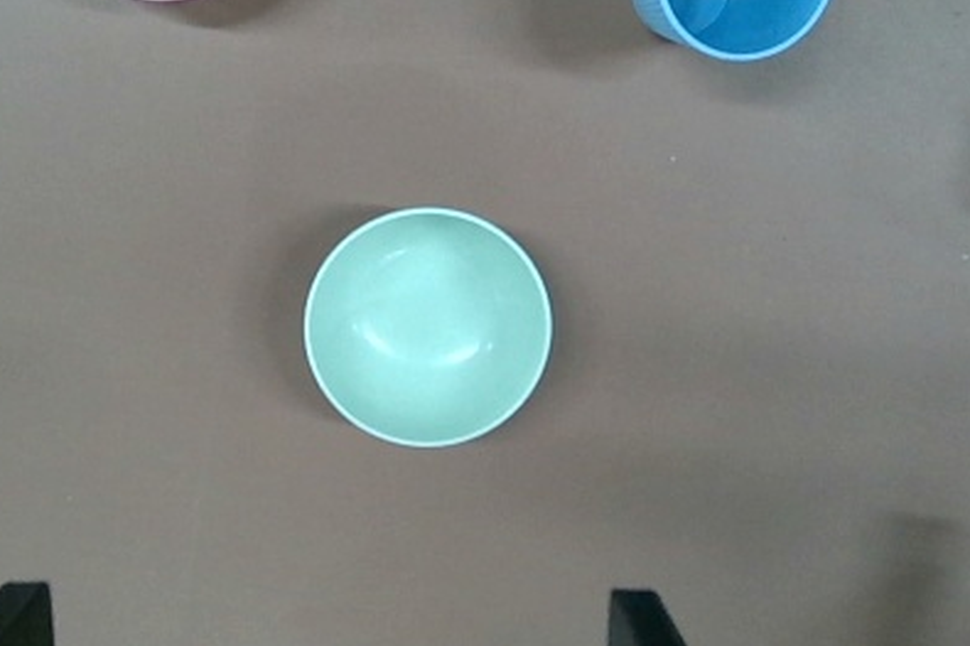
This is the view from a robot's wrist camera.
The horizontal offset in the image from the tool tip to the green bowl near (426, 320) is 0.029 m right.
